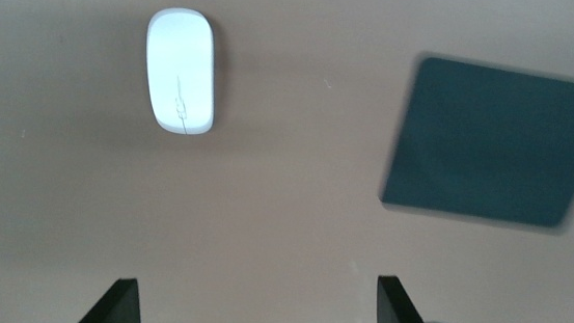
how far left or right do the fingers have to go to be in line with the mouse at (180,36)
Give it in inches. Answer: The lateral shift required before the jaws line up with the mouse at (180,36) is 3 inches left.
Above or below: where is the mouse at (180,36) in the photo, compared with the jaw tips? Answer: In the photo, the mouse at (180,36) is above the jaw tips.
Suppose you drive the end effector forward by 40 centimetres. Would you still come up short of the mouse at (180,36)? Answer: No.
